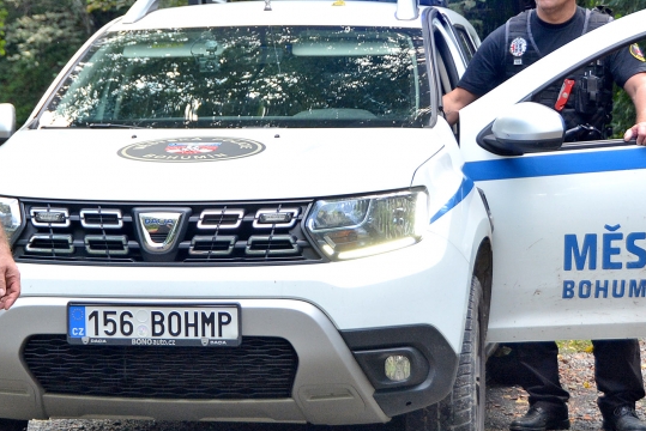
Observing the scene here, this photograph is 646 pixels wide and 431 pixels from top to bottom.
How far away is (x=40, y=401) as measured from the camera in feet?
17.3

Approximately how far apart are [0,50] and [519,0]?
23.9 feet

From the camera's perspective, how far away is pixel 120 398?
17.1ft

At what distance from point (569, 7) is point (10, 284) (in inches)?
136

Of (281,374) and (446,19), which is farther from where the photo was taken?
(446,19)

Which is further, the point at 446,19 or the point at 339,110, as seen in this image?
the point at 446,19

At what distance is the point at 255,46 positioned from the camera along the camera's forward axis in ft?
21.5

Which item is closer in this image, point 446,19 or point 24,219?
point 24,219

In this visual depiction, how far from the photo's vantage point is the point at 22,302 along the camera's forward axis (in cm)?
514

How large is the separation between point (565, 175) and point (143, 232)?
1.82 m

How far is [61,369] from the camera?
5.22 m

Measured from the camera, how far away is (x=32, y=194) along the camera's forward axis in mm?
5267

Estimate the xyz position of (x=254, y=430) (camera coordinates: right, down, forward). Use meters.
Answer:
(-0.31, 0.97, 6.87)

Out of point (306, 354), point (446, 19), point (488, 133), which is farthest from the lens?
point (446, 19)

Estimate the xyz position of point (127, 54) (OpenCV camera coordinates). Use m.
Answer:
(-0.86, -0.71, 6.63)

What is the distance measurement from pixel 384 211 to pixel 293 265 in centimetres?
38

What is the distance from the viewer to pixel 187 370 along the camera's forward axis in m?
5.15

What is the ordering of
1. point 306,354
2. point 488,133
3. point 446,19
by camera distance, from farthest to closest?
point 446,19, point 488,133, point 306,354

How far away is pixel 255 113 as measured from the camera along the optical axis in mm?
6128

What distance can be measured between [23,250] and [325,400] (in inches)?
46.0

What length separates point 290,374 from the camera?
16.9 ft

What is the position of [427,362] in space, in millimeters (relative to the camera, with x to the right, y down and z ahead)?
(351, 498, 5209)

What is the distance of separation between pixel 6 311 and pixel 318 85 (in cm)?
176
